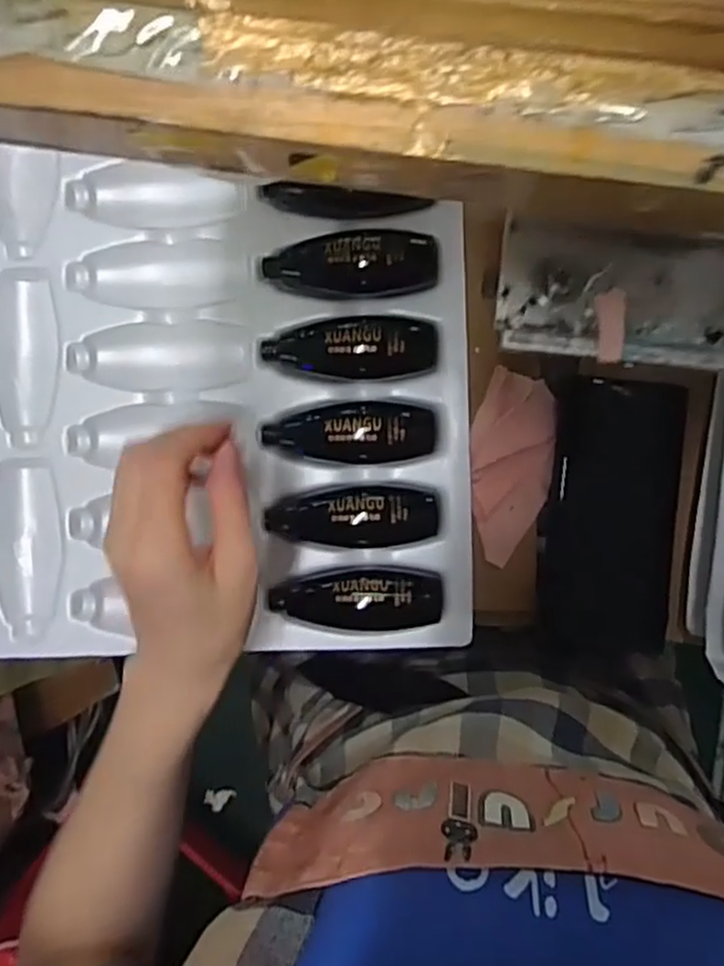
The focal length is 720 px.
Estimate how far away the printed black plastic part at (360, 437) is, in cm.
42.0
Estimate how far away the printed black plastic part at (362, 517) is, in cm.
42.2
